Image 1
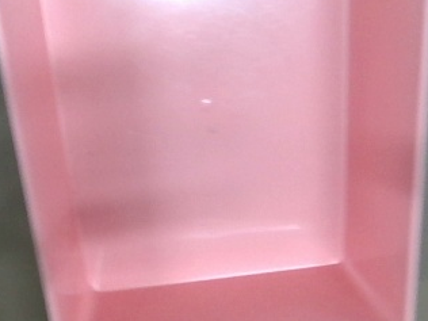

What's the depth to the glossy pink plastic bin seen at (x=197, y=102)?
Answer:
The estimated depth of the glossy pink plastic bin seen at (x=197, y=102) from the camera is 398 millimeters.
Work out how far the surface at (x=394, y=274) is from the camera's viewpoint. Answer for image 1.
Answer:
The surface at (x=394, y=274) sits 370 millimeters from the camera.
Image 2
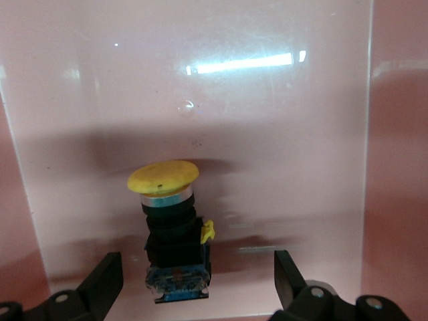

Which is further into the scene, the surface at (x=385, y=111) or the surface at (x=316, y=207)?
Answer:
Between the surface at (x=316, y=207) and the surface at (x=385, y=111), the one that lies farther from the camera is the surface at (x=316, y=207).
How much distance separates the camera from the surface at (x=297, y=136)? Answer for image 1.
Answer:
The surface at (x=297, y=136) sits 417 millimeters from the camera.
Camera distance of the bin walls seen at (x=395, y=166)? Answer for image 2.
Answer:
The camera depth at the bin walls seen at (x=395, y=166) is 138 millimeters.
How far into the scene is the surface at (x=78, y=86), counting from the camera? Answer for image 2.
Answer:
The distance from the camera to the surface at (x=78, y=86) comes out to 151 millimeters.
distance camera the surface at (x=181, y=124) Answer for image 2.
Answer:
In camera coordinates, the surface at (x=181, y=124) has a depth of 156 millimeters.
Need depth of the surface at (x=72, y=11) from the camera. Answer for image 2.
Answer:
The surface at (x=72, y=11) has a depth from the camera of 142 millimeters.
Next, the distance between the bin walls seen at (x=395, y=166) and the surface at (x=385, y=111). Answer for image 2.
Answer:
A string stretched from the bin walls seen at (x=395, y=166) to the surface at (x=385, y=111) would measure 31 millimeters.
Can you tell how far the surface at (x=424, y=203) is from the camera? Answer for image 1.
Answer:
The picture puts the surface at (x=424, y=203) at a depth of 452 millimeters.
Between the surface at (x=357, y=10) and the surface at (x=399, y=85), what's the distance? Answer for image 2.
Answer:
The actual distance between the surface at (x=357, y=10) and the surface at (x=399, y=85) is close to 49 millimeters.
